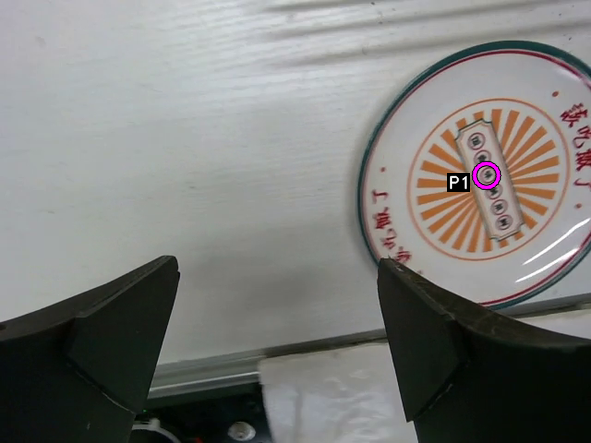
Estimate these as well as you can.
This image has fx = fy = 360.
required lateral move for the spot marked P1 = right
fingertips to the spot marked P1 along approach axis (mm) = 102
